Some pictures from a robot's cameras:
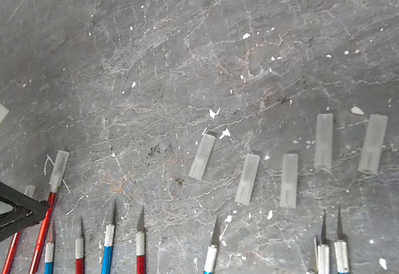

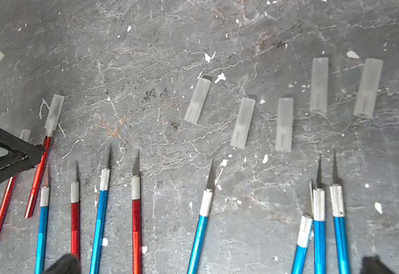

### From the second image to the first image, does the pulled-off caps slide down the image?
Yes

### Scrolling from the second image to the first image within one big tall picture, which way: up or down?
Up

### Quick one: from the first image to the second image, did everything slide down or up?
Up

